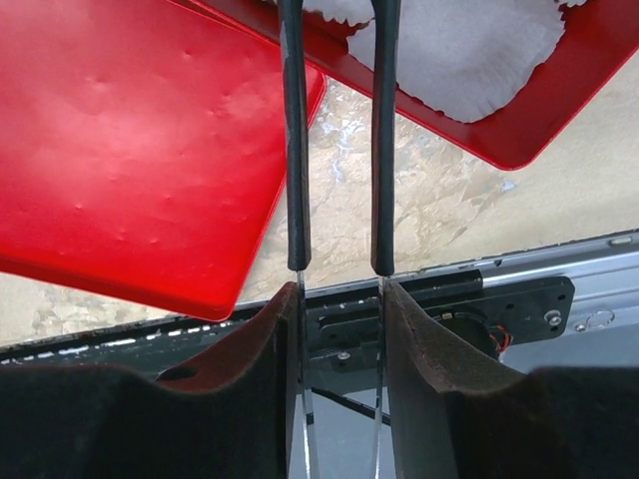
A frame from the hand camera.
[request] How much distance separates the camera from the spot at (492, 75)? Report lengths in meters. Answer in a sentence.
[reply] The range from the camera to the spot at (492, 75) is 0.211 m.
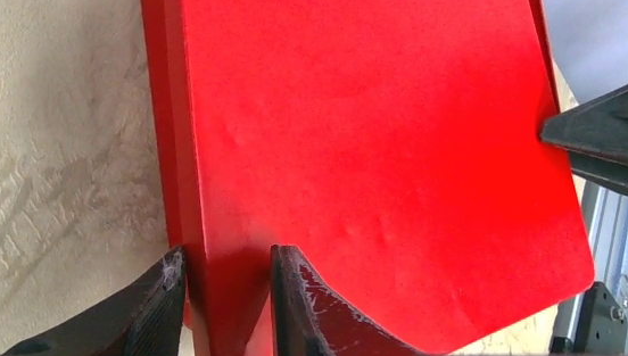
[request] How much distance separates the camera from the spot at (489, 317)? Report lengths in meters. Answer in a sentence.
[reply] The range from the camera to the spot at (489, 317) is 0.213 m.
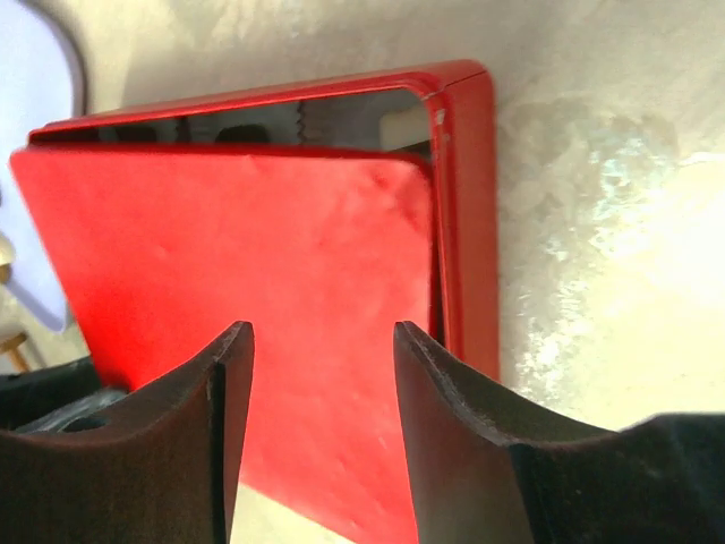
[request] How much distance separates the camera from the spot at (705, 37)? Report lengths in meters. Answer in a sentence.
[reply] The range from the camera to the spot at (705, 37) is 0.171 m.
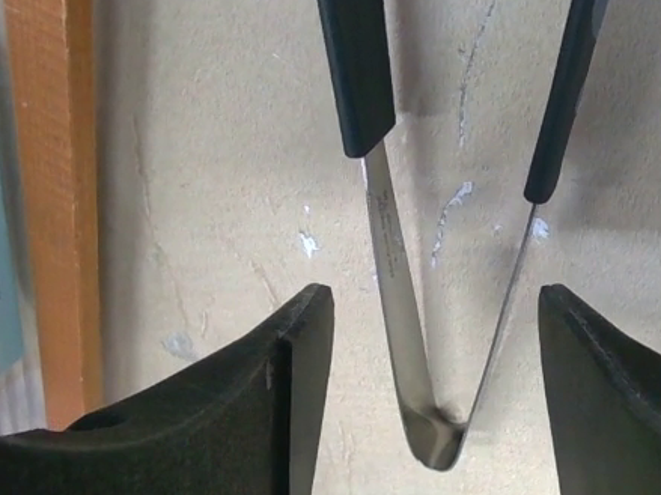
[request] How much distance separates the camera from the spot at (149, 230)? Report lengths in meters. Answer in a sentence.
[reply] The range from the camera to the spot at (149, 230) is 0.230 m.
